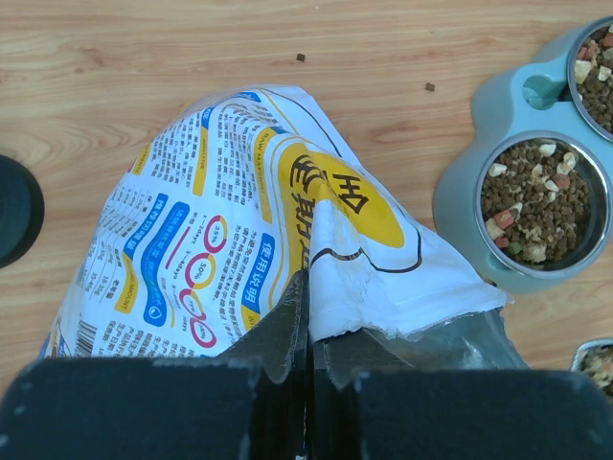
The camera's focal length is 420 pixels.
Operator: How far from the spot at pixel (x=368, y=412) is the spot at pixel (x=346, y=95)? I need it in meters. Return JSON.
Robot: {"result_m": 0.413}
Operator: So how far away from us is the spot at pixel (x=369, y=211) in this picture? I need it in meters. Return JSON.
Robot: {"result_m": 0.148}
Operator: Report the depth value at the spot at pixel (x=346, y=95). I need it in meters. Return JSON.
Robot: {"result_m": 0.416}
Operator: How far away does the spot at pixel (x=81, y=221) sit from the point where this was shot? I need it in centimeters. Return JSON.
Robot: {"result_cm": 38.6}
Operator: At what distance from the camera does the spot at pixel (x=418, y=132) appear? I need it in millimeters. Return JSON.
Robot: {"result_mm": 417}
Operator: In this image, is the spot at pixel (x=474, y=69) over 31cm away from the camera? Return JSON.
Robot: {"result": true}
